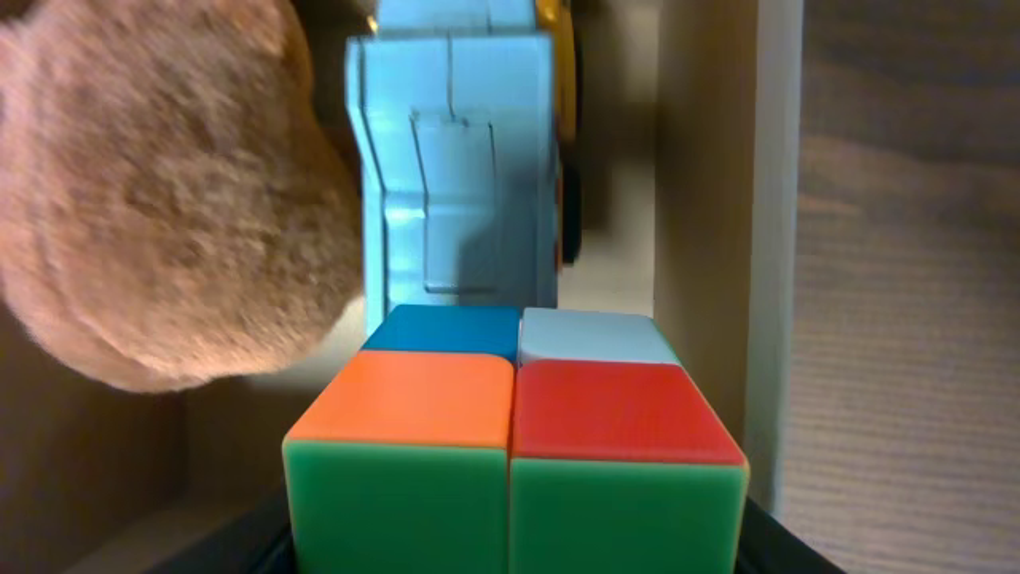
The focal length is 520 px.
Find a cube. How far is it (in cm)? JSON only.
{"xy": [394, 444], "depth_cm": 5.6}
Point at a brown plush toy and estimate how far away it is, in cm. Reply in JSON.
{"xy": [182, 208], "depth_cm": 10.7}
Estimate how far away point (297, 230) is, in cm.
12.5
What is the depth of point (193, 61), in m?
0.110
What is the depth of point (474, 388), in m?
0.067
